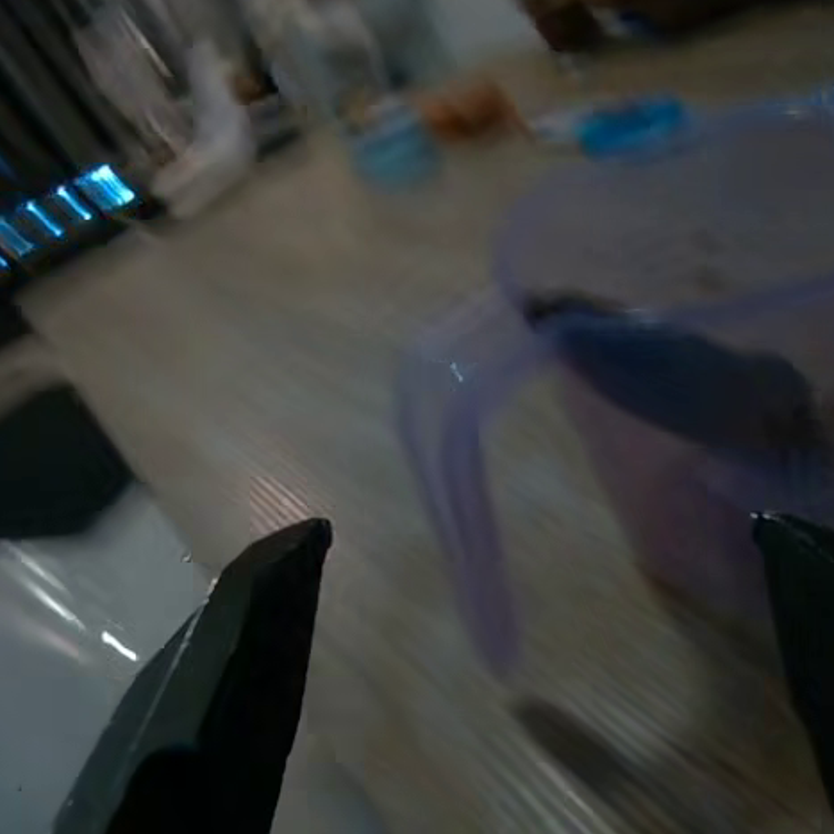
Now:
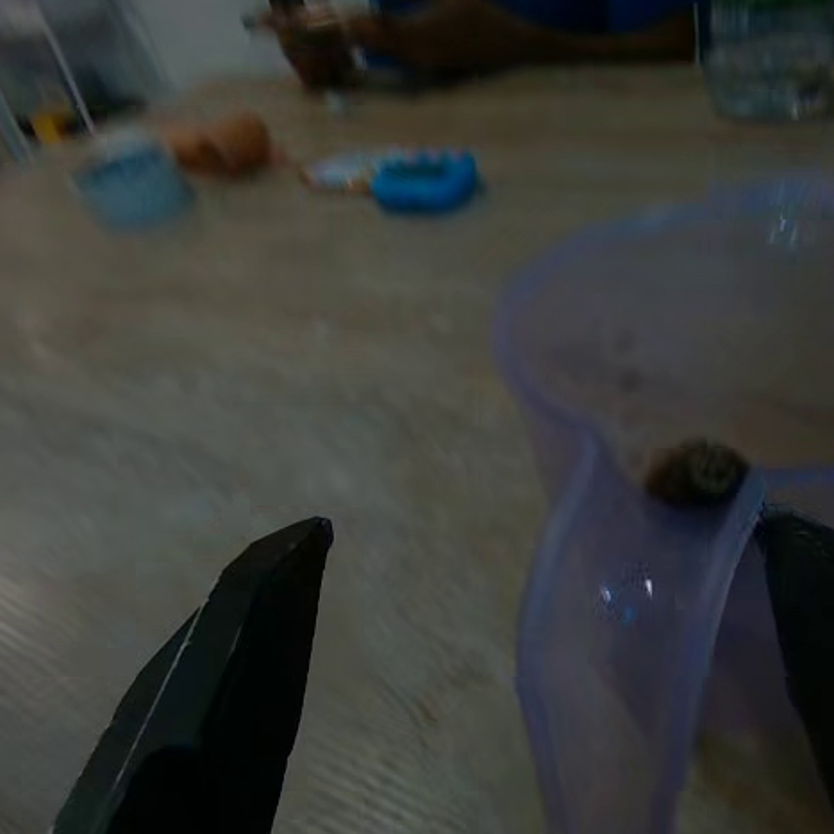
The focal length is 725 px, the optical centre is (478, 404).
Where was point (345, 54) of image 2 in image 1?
[591, 18]
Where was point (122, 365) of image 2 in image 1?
[359, 285]
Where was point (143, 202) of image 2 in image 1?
[398, 162]
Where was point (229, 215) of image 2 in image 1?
[463, 168]
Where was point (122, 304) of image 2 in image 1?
[368, 241]
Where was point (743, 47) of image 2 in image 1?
out of view
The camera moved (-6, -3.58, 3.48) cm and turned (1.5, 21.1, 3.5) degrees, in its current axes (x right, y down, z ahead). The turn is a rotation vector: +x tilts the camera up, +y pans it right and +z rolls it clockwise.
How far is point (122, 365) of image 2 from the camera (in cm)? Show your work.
In image 1: (359, 285)
Lens distortion: small
Without the rotation = (359, 285) rotated by (-1.5, -21.1, -3.5) degrees = (46, 306)
Disparity in x = 46 − 122 = -76 px
Pixels from centre = 46 − 478 = -432 px
Depth = (focal length × move right − pixels from centre × move ahead) ÷ disparity = (725 × (-6) − (-432) × 3.48) ÷ (-76) = (-4350 − (-1503.36)) ÷ (-76) = -2846.64 ÷ (-76) = 37.5 cm
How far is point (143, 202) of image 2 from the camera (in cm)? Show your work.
In image 1: (398, 162)
Lens distortion: small
Without the rotation = (398, 162) rotated by (-1.5, -21.1, -3.5) degrees = (88, 170)
Disparity in x = 88 − 143 = -55 px
Pixels from centre = 88 − 478 = -390 px
Depth = (focal length × move right − pixels from centre × move ahead) ÷ disparity = (725 × (-6) − (-390) × 3.48) ÷ (-55) = (-4350 − (-1357.2)) ÷ (-55) = -2992.8 ÷ (-55) = 54.4 cm
